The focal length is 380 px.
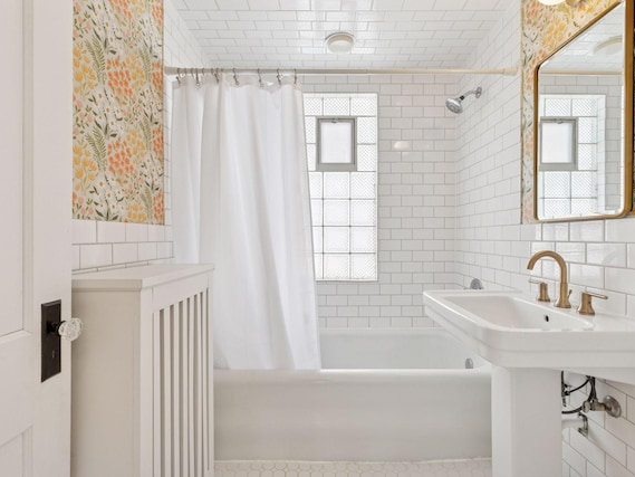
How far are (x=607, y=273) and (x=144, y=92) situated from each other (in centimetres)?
205

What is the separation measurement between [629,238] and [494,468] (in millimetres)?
978

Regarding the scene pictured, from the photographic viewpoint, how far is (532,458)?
4.36ft

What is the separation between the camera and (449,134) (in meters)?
3.02

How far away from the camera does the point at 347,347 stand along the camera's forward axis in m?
2.86

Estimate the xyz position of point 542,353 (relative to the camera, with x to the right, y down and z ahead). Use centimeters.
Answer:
(66, 34, 113)

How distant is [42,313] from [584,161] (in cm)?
180

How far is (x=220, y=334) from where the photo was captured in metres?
1.92

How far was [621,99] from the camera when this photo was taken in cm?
129

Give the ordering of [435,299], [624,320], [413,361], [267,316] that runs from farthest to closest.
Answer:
[413,361] → [267,316] → [435,299] → [624,320]

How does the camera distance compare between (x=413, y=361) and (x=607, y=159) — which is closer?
(x=607, y=159)

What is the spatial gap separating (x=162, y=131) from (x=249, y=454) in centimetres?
165

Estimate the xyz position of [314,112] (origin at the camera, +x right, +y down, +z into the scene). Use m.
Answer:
(-0.03, -1.03, 3.14)

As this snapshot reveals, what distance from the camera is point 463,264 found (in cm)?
283

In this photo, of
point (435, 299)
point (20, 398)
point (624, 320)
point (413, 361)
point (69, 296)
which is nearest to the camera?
point (20, 398)

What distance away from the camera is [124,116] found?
1.58 meters

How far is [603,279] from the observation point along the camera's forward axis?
140 centimetres

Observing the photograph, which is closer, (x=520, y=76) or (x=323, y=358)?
(x=520, y=76)

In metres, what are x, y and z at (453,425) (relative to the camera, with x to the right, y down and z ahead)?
(0.64, 0.88, 1.81)

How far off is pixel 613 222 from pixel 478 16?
5.13ft

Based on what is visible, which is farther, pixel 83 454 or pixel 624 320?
pixel 624 320

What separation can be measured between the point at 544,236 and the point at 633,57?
30.7 inches

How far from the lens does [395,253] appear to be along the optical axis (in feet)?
10.1
